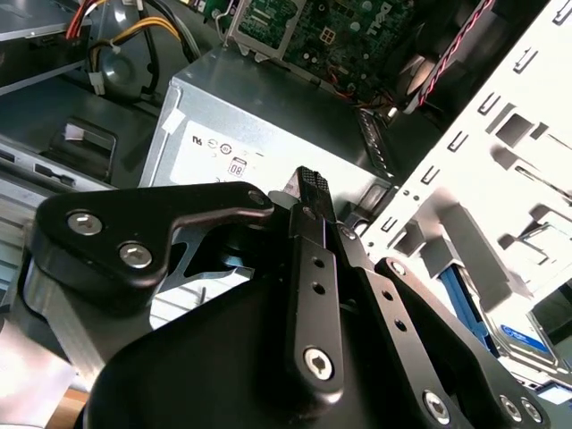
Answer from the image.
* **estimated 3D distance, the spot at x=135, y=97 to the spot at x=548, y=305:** 194 centimetres
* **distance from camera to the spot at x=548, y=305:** 162 centimetres
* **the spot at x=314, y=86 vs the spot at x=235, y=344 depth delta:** 25 centimetres
